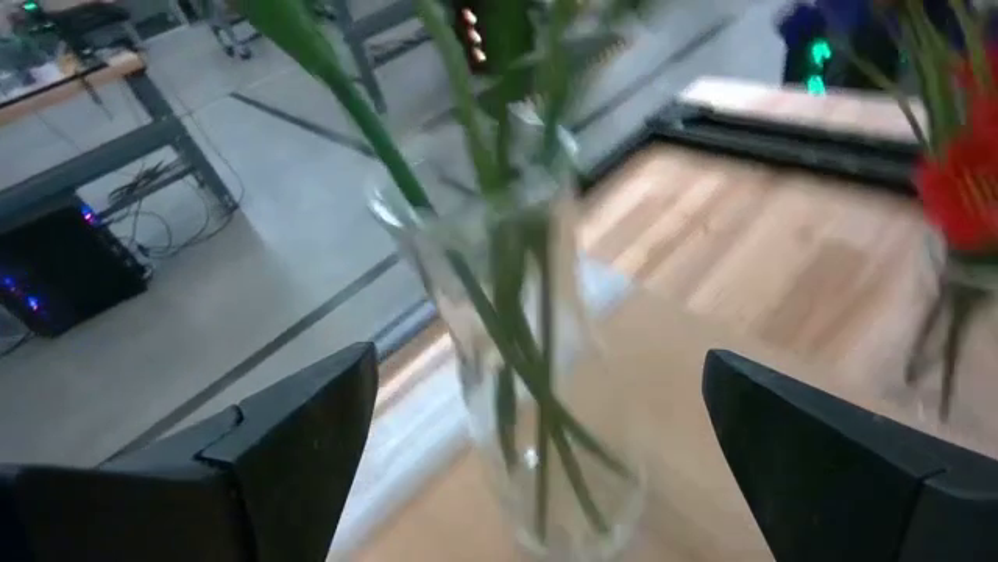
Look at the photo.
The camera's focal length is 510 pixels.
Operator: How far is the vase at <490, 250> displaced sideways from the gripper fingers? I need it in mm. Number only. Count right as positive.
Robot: -13
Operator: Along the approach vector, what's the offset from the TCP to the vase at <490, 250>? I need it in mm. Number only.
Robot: 5
